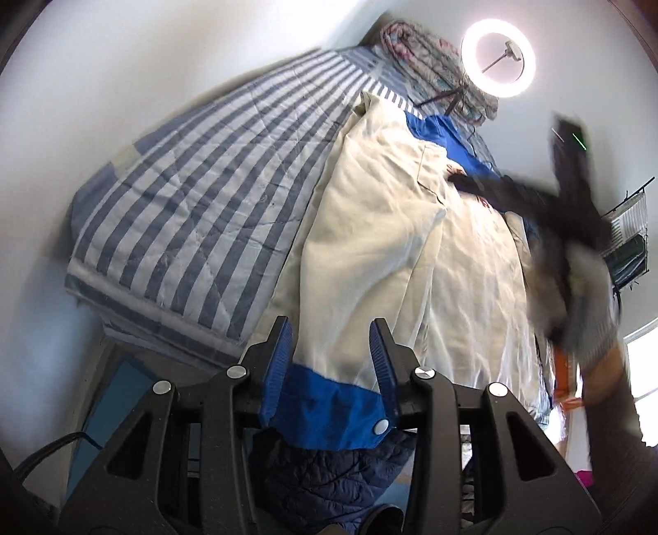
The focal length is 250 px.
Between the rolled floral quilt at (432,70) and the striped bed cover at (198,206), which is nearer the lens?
The striped bed cover.
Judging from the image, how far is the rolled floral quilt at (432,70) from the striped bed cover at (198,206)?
Around 1.305 m.
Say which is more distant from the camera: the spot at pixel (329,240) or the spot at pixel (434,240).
The spot at pixel (434,240).
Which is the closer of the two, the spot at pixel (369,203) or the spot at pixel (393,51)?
The spot at pixel (369,203).
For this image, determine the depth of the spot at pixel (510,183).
Around 0.165 m.
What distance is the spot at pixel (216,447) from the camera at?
Around 0.044 m.
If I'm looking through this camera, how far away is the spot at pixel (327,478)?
Around 0.322 m.
